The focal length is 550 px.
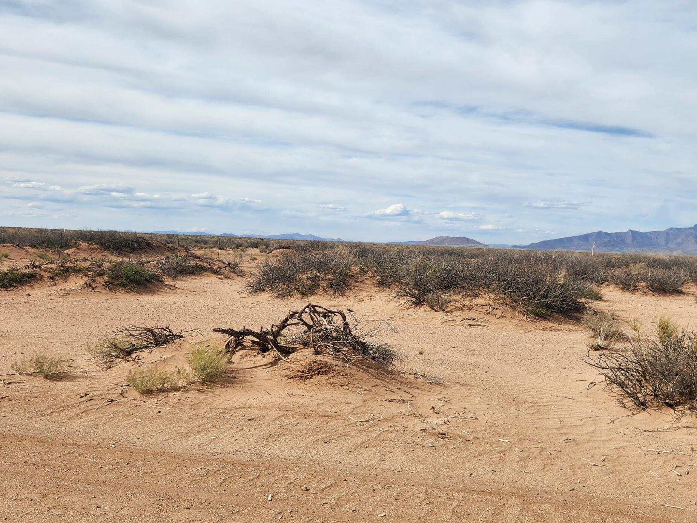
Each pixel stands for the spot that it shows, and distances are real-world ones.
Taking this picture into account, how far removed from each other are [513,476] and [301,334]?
13.8 ft

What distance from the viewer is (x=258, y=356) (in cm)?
788

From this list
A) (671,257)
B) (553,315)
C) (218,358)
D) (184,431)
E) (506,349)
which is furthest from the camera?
(671,257)

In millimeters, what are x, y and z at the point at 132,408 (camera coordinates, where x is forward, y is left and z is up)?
(6200, 2302, -1584)

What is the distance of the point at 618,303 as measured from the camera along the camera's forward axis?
1782 cm

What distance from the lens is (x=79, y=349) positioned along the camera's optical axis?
370 inches

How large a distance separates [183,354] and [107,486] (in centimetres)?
367

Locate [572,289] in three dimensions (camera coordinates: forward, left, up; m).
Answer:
(15.22, -6.44, -0.83)

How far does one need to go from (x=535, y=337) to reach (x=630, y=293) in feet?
36.2

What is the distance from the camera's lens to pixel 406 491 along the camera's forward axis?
14.2 ft

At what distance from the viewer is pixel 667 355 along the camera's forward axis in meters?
6.58

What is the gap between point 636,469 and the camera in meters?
4.87

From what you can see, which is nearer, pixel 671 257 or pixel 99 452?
pixel 99 452

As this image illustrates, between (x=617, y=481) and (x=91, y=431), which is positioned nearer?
(x=617, y=481)

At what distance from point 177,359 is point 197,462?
10.7 ft

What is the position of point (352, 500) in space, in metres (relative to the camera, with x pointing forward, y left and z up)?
(4.16, -0.04, -1.81)

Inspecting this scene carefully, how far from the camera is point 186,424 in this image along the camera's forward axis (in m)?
5.73

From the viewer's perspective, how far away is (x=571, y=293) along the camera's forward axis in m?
15.0

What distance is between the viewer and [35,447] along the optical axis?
5.08 m

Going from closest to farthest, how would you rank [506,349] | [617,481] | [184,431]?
1. [617,481]
2. [184,431]
3. [506,349]

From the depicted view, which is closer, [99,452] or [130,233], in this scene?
[99,452]

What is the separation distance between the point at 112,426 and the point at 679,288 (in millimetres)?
22775

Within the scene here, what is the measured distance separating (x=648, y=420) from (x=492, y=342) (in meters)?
5.74
